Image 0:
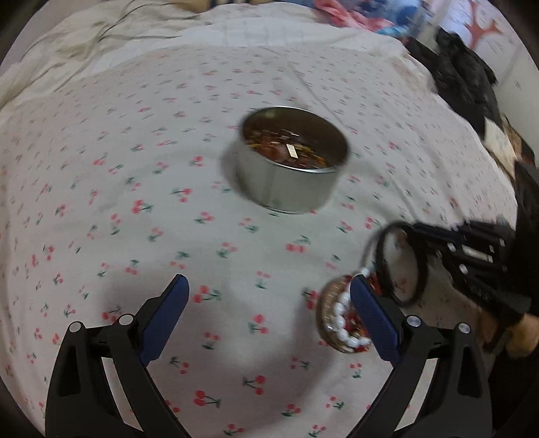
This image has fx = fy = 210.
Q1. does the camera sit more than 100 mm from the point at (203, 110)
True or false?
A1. true

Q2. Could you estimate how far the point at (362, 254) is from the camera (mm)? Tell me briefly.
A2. About 166 mm from the camera.

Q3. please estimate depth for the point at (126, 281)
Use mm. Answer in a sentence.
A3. The depth is 124 mm.

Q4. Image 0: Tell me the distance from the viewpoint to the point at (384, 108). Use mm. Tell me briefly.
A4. Approximately 291 mm.

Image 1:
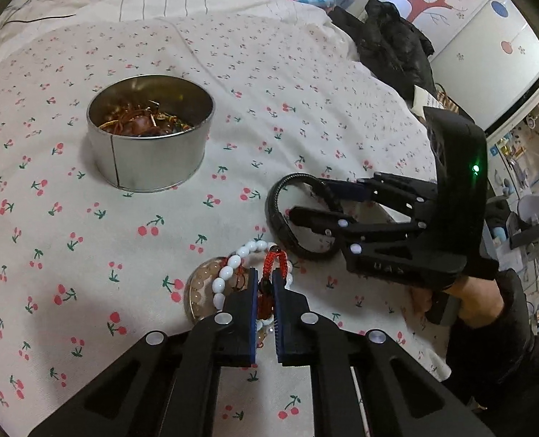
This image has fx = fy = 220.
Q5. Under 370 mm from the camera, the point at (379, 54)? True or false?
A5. false

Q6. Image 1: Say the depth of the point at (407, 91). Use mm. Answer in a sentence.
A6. It's roughly 600 mm from the lens.

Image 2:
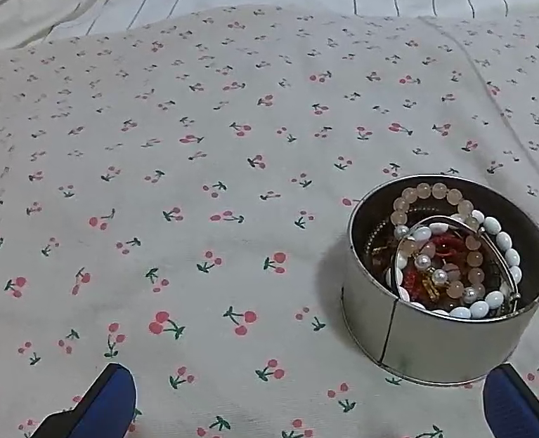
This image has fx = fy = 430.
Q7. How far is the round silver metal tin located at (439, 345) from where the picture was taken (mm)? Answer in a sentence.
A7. I'd say 161 mm.

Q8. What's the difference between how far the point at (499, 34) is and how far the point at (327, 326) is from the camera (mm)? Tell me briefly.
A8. 204 mm, approximately.

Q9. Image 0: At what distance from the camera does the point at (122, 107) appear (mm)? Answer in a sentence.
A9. I'd estimate 200 mm.

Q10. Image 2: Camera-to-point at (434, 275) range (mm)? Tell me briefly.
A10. Close to 185 mm.

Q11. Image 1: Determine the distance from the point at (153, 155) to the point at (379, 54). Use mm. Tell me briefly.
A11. Close to 872 mm.

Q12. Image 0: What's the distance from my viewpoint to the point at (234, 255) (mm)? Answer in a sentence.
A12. The camera is 146 mm from the point at (234, 255).

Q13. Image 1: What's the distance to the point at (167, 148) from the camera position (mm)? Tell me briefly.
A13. Estimated at 122 mm.

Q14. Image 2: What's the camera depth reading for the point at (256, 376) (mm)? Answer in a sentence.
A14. It's 181 mm away.

